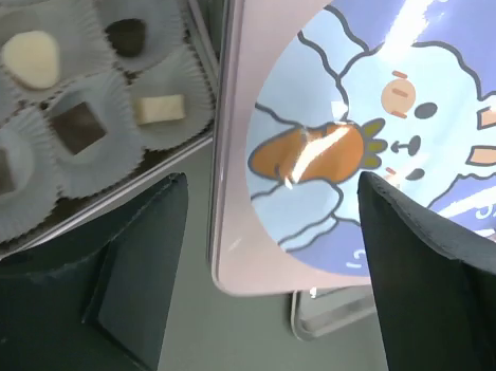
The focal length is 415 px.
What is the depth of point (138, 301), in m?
0.098
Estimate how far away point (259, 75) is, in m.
0.148
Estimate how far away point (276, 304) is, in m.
0.439
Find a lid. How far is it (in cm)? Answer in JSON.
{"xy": [411, 97], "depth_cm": 16.5}
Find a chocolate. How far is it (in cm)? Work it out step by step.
Position in the image: (31, 57)
Edges: (29, 31), (29, 87)
Apparent size = 87 − 31 = 56 px
Actual size ≈ 3.4 cm
Distance from the camera = focal length × actual size / apparent size = 415 × 3.4 / 56 = 25.2 cm
